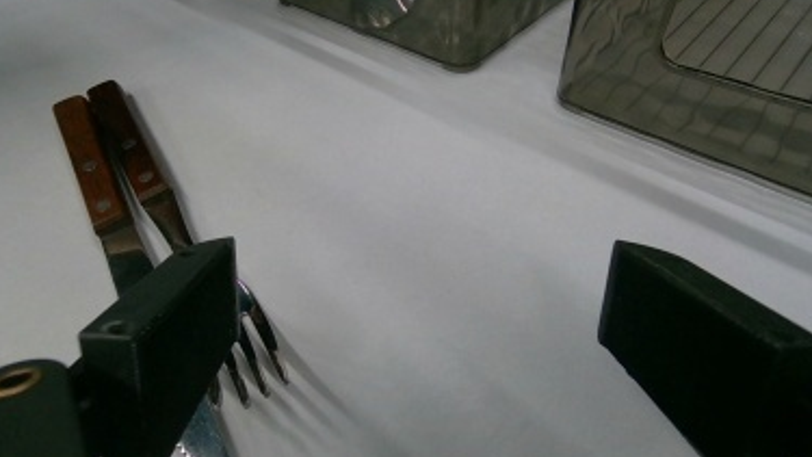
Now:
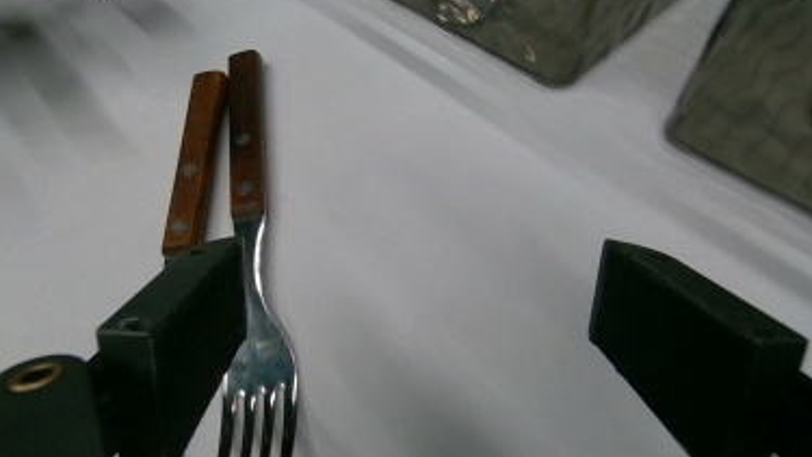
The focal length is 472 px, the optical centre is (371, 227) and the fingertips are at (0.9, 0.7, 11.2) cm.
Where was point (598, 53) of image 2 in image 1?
[496, 40]
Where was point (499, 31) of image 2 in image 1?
[409, 29]
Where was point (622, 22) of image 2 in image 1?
[513, 14]
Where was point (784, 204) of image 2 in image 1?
[663, 145]
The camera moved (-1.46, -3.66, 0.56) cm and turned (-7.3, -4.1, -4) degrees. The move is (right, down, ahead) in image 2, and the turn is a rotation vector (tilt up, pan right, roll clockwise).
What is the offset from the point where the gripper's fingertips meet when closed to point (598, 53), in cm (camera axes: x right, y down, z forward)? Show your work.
Match in image 1: (496, 40)
Lens distortion: small
Corrected for the turn = (496, 40) rotated by (7.3, 4.1, 4) degrees = (558, -28)
Shift in y = -28 - 53 = -81 px
Pixels from centre = -28 - 227 = -255 px
Depth = (focal length · move down - pixels from centre · move ahead) / shift = (472 · (-3.66) - (-255) · 0.56) / (-81) = (-1727.52 - (-142.8)) / (-81) = -1584.72 / (-81) = 19.6 cm
Right of the camera = (x - centre x) · depth / focal length = (598 - 371) · 19.6 / 472 = 9.4 cm
Down from the camera = (y - centre y) · depth / focal length = (53 - 227) · 19.6 / 472 = -7.2 cm
From the fingertips = (right, down, depth) - fingertips = (9.4, -7.2, 19.6) - (0.9, 0.7, 11.2) = (8.5, -7.9, 8.4) cm
If I closed now, would that point be between the fingertips? no
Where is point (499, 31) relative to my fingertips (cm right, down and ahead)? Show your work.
Match in image 1: (409, 29)
Lens distortion: small
Corrected for the turn = (409, 29) rotated by (7.3, 4.1, 4) degrees = (464, -44)
Shift in y = -44 - 31 = -75 px
Pixels from centre = -44 - 227 = -271 px
Depth = (focal length · move down - pixels from centre · move ahead) / shift = (472 · (-3.66) - (-271) · 0.56) / (-75) = (-1727.52 - (-151.76)) / (-75) = -1575.76 / (-75) = 21.0 cm
Right of the camera = (x - centre x) · depth / focal length = (499 - 371) · 21.0 / 472 = 5.7 cm
Down from the camera = (y - centre y) · depth / focal length = (31 - 227) · 21.0 / 472 = -8.7 cm
From the fingertips = (right, down, depth) - fingertips = (5.7, -8.7, 21.0) - (0.9, 0.7, 11.2) = (4.8, -9.4, 9.8) cm
If I closed now, would that point be between the fingertips? no
